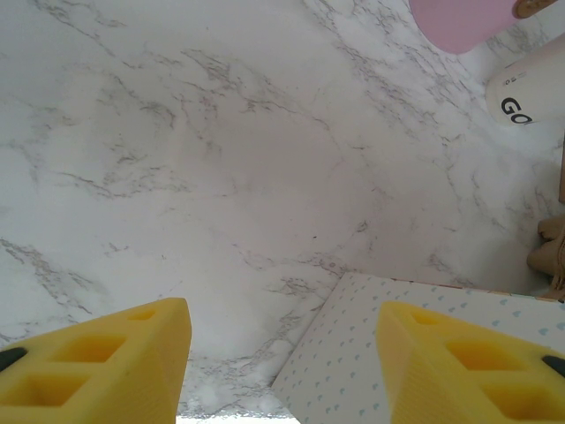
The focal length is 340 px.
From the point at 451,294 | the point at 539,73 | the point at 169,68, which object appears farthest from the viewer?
the point at 539,73

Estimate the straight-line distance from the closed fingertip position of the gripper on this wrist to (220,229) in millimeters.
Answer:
170

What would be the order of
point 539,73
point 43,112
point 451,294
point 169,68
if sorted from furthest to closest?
point 539,73, point 169,68, point 43,112, point 451,294

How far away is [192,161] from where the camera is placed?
25.4cm

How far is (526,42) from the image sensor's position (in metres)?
0.415

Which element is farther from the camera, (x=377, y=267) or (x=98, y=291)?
(x=377, y=267)

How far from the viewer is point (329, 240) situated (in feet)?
0.954

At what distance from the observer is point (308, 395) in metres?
0.219

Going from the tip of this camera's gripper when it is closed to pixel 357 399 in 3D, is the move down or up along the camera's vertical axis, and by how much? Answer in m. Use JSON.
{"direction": "down", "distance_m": 0.073}

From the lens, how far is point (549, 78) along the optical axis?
31.4 centimetres

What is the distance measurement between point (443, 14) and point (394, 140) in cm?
13.1

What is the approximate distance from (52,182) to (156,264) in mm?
85

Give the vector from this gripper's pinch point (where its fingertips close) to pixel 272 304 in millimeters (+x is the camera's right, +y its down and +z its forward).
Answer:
(-8, 42, 172)

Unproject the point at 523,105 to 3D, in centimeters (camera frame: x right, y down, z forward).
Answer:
(24.8, -10.7, 34.6)

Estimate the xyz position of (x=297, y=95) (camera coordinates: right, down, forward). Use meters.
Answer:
(0.014, -0.098, 0.292)

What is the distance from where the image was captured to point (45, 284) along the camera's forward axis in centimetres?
21.4

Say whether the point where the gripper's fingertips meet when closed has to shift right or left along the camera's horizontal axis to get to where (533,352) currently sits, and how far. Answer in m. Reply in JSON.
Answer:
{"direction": "right", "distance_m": 0.047}

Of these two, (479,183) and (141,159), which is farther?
(479,183)

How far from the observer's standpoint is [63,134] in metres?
0.225

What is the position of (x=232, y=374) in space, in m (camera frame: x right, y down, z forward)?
(-0.035, 0.119, 0.251)

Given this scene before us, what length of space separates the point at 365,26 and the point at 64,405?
1.184 ft

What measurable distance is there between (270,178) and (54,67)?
16.6cm

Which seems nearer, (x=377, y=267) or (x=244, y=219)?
(x=244, y=219)

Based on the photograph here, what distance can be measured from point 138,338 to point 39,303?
190 millimetres

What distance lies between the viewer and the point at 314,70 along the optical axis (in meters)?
0.300

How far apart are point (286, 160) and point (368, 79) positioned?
0.119 m

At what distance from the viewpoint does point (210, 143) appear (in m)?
0.261
